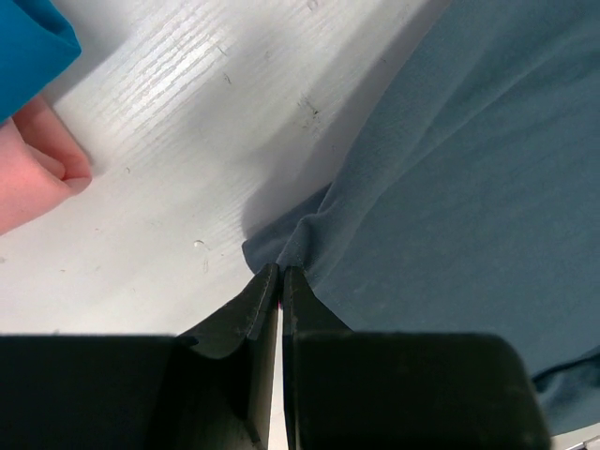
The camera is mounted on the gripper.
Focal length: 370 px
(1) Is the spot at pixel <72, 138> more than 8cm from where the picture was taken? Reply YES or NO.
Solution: YES
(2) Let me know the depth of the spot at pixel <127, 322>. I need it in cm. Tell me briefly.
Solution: Looking through the camera, the spot at pixel <127, 322> is about 23.1cm away.
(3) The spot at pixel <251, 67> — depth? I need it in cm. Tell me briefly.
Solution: The spot at pixel <251, 67> is at a depth of 17.0cm.
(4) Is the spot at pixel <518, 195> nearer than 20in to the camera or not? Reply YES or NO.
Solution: YES
